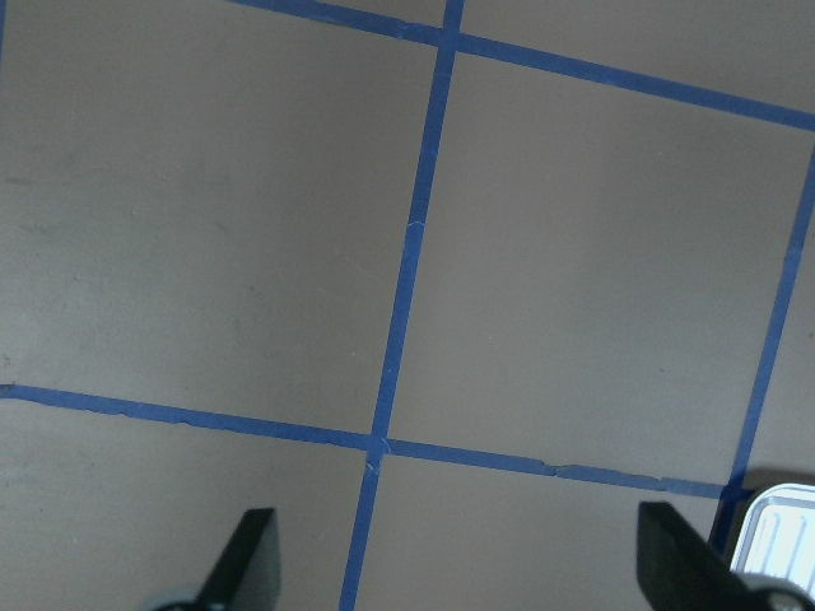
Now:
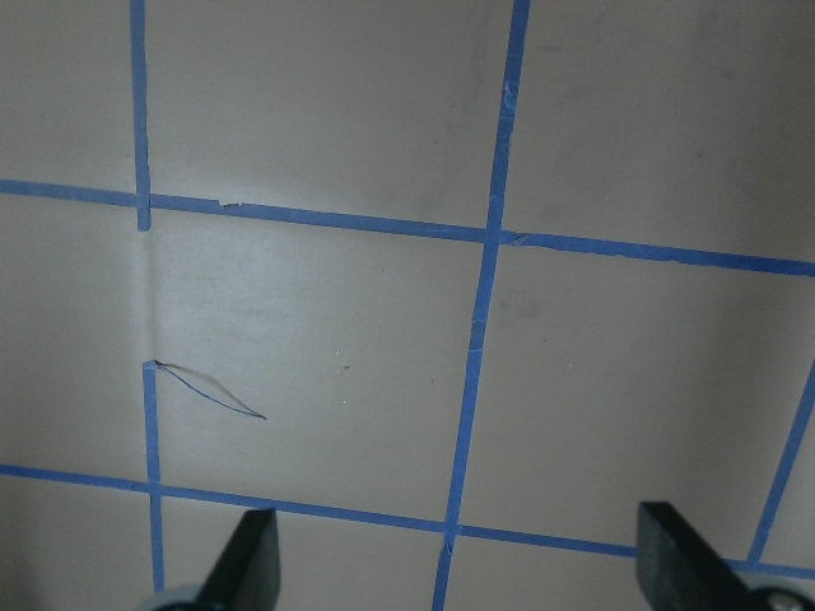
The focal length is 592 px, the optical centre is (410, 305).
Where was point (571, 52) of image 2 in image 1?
[46, 188]
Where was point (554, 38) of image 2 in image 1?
[26, 171]
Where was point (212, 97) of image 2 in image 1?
out of view
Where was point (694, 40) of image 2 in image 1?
[183, 188]
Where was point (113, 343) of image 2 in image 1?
out of view
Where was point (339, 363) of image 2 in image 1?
out of view
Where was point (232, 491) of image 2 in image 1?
out of view
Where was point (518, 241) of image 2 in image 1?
out of view
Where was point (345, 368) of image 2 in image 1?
out of view
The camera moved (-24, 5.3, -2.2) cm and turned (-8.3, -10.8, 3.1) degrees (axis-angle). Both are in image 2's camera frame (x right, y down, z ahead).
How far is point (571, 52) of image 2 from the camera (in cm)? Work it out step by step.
Match in image 1: (46, 188)
Lens distortion: small
Without the rotation = (46, 188) rotated by (8.3, 10.8, -3.1) degrees = (168, 127)
Disparity in x = 168 - 571 = -403 px
Pixels from centre = 168 - 410 = -242 px
Depth = (focal length * move right - pixels from centre * move ahead) / disparity = (592 * (-24) - (-242) * (-2.2)) / (-403) = (-14208 - 532.4) / (-403) = -14740.4 / (-403) = 36.6 cm
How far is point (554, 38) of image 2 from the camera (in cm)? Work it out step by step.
Match in image 1: (26, 171)
Lens distortion: small
Without the rotation = (26, 171) rotated by (8.3, 10.8, -3.1) degrees = (149, 112)
Disparity in x = 149 - 554 = -405 px
Pixels from centre = 149 - 410 = -261 px
Depth = (focal length * move right - pixels from centre * move ahead) / disparity = (592 * (-24) - (-261) * (-2.2)) / (-405) = (-14208 - 574.2) / (-405) = -14782.2 / (-405) = 36.5 cm
